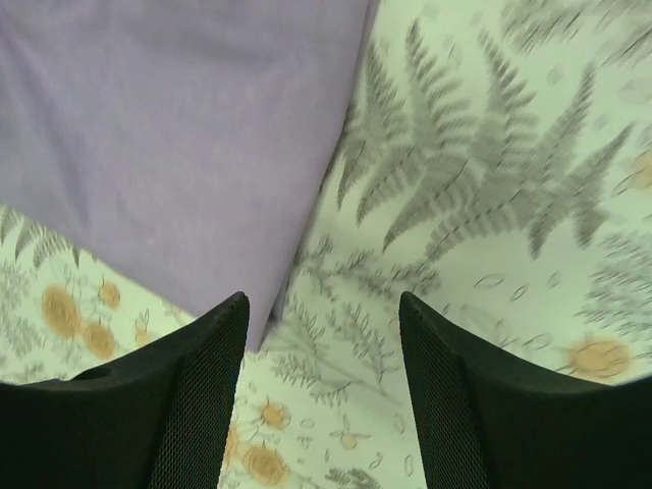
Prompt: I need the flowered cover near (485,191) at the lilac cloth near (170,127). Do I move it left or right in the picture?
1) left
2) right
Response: 1

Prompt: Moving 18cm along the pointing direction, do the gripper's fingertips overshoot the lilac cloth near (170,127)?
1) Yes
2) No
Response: 1

